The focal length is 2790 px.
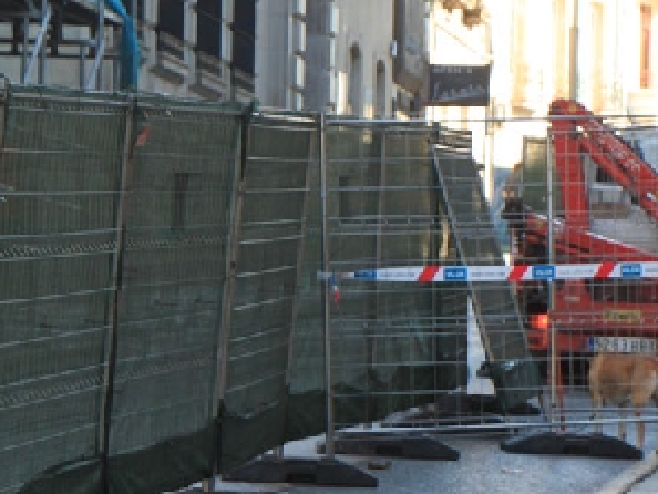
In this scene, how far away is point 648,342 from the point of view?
1736cm

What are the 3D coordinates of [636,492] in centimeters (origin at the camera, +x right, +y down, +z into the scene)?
(164, 131, 1478)

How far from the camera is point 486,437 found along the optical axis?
1764 centimetres

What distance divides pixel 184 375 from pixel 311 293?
276 centimetres

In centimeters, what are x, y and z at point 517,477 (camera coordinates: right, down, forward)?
(105, 129, 1552)

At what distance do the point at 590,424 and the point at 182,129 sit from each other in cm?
530

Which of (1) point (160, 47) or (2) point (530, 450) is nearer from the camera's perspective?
(2) point (530, 450)

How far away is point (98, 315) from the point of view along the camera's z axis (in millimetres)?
10825

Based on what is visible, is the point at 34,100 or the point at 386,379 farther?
the point at 386,379

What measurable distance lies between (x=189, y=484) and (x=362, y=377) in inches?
138

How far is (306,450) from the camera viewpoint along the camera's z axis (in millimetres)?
16786

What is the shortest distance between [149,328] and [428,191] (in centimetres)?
548

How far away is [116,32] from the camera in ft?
89.3

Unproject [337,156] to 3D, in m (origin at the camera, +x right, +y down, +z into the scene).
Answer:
(0.05, -0.49, 15.05)

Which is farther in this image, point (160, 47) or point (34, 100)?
point (160, 47)

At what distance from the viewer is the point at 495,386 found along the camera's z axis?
1727 centimetres

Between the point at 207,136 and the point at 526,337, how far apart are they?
5378mm

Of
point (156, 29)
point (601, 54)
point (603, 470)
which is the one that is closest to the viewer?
point (603, 470)

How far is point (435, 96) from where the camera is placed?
37625 mm

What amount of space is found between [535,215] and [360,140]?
8.43ft

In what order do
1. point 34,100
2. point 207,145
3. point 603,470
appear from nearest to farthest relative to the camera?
point 34,100 < point 207,145 < point 603,470

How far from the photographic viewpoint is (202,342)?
1240 cm

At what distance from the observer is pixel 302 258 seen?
14.5 meters
